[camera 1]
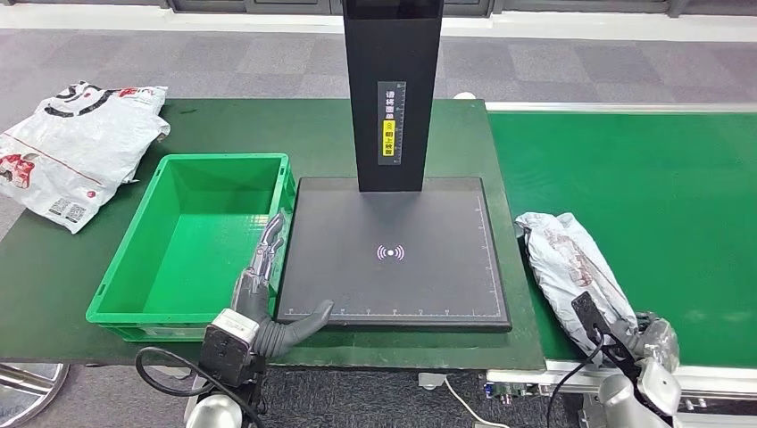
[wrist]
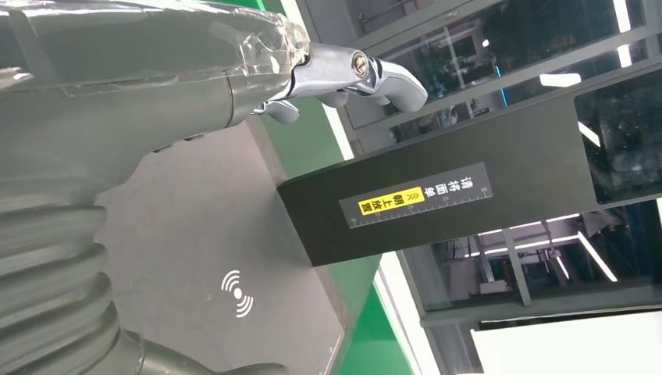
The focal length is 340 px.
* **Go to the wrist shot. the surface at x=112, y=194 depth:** 30.1cm
